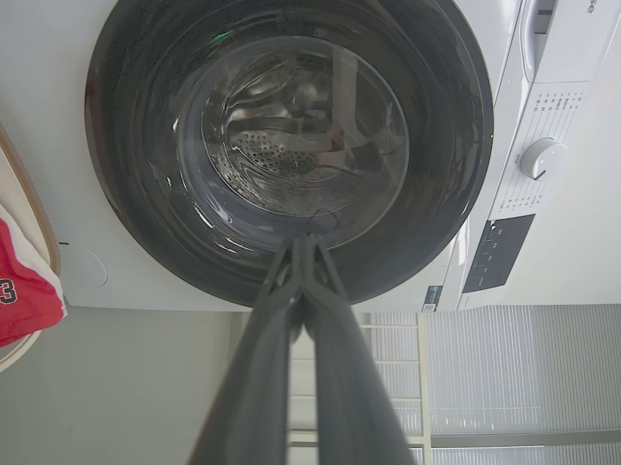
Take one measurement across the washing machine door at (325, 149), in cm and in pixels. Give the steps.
Real size ~ 48.3 cm
Opposite edges: (89, 149), (489, 149)
Size in pixels = 489 - 89 = 400 px
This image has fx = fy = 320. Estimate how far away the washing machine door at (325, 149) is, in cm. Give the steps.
Depth = focal length * real size / size in pixels = 320 * 48.3 / 400 = 38.6 cm
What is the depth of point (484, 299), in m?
0.57
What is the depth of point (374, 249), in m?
0.49
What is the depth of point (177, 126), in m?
0.42
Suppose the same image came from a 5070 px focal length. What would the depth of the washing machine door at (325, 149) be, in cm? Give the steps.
Depth = focal length * real size / size in pixels = 5070 * 48.3 / 400 = 612.2 cm
